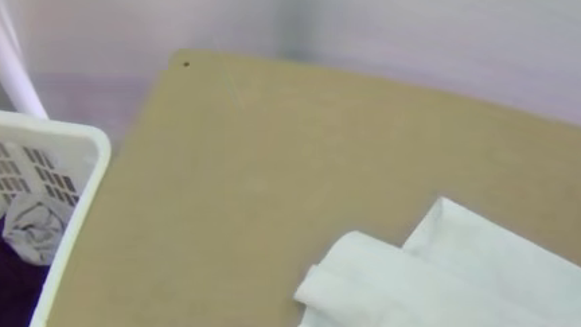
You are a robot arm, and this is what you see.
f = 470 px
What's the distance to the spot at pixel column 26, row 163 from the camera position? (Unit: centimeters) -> about 59.1 centimeters
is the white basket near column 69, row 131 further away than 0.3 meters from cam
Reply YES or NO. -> YES
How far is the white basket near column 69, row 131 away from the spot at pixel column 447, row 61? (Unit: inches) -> about 19.1 inches
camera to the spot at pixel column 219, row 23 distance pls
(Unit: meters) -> about 0.620 meters
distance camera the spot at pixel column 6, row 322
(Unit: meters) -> about 0.513 meters
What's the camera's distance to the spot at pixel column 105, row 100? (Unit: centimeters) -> about 78.2 centimeters
